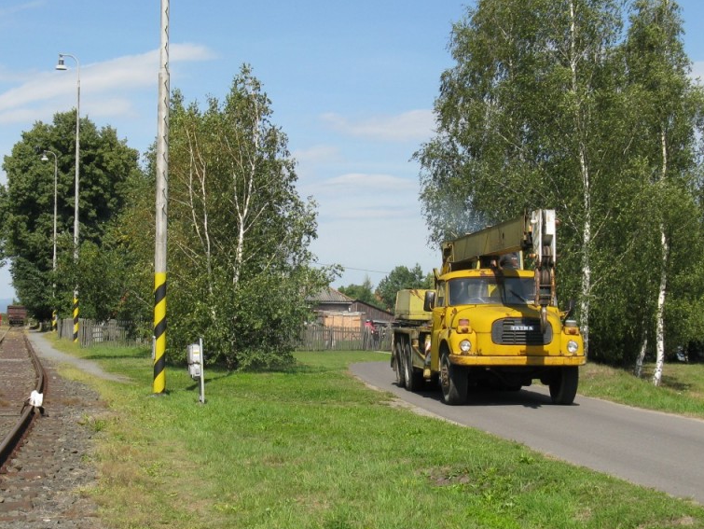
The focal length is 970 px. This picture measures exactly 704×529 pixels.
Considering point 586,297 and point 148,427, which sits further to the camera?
point 586,297

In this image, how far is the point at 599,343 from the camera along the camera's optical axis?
36.6 metres

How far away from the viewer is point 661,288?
32478 mm

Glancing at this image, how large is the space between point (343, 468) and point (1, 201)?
234 feet

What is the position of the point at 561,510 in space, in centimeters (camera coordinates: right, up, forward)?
(175, -206, 803)

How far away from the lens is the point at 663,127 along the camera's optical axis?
3303 centimetres

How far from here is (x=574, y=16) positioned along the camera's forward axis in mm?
31266

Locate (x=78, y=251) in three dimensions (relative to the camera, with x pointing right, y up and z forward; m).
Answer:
(-11.58, 0.55, 41.19)

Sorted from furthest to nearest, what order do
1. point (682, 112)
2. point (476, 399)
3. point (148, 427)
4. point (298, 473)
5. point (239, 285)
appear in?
point (682, 112)
point (239, 285)
point (476, 399)
point (148, 427)
point (298, 473)

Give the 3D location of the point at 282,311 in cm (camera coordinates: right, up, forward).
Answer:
(-196, -133, 2750)

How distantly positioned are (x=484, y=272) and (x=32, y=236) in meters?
58.9

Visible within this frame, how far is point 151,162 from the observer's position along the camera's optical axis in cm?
5028

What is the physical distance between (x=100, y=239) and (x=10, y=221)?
25.7 ft

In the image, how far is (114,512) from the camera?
8.51m

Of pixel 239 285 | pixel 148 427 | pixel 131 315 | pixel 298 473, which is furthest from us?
pixel 131 315

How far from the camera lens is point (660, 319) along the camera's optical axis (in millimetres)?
33004

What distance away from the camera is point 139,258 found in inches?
1536

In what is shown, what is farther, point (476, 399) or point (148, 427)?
point (476, 399)

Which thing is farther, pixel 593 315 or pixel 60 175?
pixel 60 175

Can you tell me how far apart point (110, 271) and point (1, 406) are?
22.7 m

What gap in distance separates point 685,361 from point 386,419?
44.4m

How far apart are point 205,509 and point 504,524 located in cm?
278

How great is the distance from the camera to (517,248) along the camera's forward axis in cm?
1771
